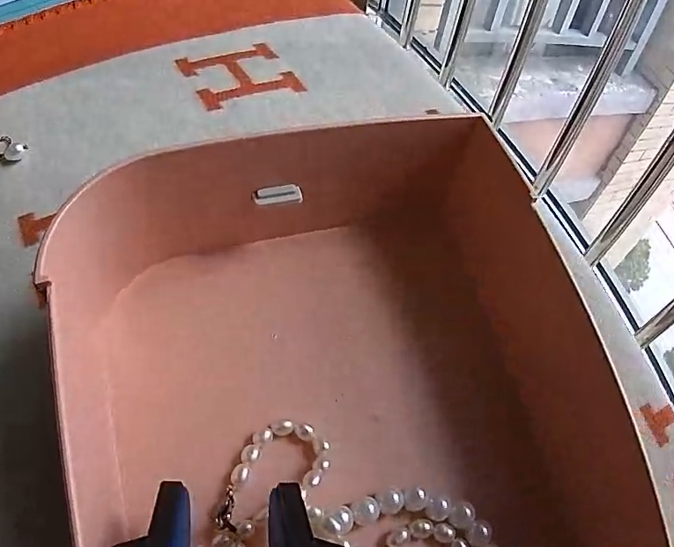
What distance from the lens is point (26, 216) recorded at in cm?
17.7

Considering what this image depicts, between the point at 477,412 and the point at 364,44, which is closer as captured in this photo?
the point at 477,412

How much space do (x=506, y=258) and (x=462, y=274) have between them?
0.022 m

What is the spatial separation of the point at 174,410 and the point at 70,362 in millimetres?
36

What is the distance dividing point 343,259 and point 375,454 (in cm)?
6.5

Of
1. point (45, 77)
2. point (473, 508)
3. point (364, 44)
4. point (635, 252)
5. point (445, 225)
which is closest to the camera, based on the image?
point (473, 508)

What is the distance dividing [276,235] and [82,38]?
0.171 metres

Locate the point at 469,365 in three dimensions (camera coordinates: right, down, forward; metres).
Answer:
(0.042, 0.028, 0.166)

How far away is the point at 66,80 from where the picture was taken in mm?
224

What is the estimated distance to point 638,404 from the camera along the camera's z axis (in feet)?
0.567

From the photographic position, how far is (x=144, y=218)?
151mm

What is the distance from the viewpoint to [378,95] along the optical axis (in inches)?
9.38

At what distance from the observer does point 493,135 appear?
0.532 ft

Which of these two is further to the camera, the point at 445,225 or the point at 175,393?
the point at 445,225

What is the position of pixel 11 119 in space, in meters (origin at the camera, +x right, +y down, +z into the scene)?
(-0.141, -0.076, 0.206)

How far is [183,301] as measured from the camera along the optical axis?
0.162 m

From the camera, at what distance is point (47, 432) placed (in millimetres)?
136

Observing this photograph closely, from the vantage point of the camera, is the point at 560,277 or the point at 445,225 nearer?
the point at 560,277

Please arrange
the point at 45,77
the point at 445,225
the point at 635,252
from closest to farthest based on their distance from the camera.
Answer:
1. the point at 445,225
2. the point at 45,77
3. the point at 635,252

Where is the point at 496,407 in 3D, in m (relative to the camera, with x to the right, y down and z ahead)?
(0.050, 0.039, 0.159)

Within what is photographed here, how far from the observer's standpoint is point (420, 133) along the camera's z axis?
0.164 metres

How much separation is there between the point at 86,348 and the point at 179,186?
52 mm

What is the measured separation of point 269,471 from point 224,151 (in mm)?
88
